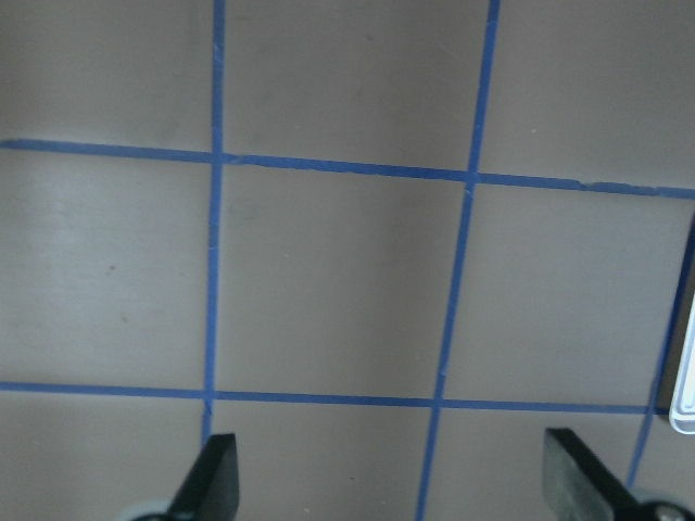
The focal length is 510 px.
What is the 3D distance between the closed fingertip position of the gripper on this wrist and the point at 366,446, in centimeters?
41.3

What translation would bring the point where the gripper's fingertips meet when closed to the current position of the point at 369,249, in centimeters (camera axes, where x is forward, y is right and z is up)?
(33.3, 0.8, 6.9)

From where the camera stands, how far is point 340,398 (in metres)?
0.531

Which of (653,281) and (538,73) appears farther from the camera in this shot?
(653,281)

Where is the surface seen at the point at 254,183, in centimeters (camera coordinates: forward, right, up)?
(47.0, -8.8, 7.1)

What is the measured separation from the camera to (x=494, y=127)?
0.472 meters

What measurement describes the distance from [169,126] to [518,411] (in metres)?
0.458

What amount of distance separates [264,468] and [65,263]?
29.1 cm

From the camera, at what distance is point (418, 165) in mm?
476

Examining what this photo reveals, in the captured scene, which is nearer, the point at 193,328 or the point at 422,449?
the point at 193,328

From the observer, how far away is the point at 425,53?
452mm

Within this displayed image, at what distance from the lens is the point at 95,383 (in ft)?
1.666

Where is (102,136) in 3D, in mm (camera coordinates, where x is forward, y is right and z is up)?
(450, -220, 111)

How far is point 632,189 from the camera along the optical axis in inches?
19.58

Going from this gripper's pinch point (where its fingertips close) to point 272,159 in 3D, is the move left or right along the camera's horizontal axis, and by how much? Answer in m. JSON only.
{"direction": "left", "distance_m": 0.083}

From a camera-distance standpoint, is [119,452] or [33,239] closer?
[33,239]

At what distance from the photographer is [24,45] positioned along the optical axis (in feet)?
1.399

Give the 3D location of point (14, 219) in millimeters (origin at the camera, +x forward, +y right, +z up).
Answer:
(462, -308, 37)

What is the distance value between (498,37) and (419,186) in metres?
0.149

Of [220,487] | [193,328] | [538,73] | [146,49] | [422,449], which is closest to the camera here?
[220,487]

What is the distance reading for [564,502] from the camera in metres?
0.131

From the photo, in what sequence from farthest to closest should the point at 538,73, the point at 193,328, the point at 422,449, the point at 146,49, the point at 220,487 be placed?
the point at 422,449, the point at 193,328, the point at 538,73, the point at 146,49, the point at 220,487

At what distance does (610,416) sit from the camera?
0.559 meters

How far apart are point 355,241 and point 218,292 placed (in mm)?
142

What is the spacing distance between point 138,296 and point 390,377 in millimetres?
265

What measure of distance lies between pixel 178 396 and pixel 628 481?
1.694ft

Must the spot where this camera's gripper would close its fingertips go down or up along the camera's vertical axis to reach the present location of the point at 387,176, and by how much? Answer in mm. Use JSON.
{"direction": "up", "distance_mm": 137}
